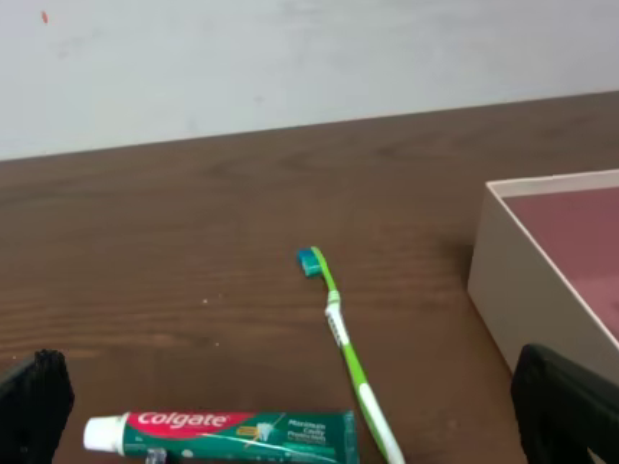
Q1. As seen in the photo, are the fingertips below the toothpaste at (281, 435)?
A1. no

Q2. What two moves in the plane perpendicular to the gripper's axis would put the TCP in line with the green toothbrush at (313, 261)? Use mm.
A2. right: 26 mm / down: 133 mm

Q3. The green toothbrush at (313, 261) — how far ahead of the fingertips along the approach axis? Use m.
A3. 0.247 m

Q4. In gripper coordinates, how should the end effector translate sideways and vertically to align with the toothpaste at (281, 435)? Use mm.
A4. right: 1 mm / down: 143 mm

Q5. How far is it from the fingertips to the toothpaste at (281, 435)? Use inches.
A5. 6.8 in

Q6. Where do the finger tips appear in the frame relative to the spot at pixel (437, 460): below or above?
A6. above

